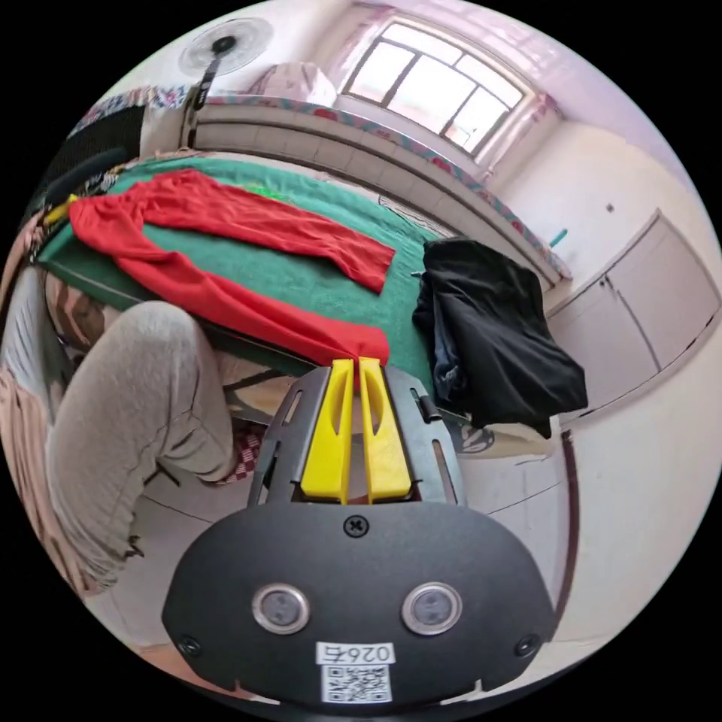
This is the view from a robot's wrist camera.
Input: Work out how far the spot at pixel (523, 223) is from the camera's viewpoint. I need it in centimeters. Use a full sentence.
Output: Measured from the camera, the spot at pixel (523, 223) is 173.0 cm away.
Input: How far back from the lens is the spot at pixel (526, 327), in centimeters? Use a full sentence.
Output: Along the camera's viewing axis, the spot at pixel (526, 327) is 52.9 cm out.
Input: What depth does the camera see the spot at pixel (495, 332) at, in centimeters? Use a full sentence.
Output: From the viewpoint of this photo, the spot at pixel (495, 332) is 47.8 cm away.
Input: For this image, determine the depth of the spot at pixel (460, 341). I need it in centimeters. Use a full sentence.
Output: The range from the camera to the spot at pixel (460, 341) is 45.9 cm.
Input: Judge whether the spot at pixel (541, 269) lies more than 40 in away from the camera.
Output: yes
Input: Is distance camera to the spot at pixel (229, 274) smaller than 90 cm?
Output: yes
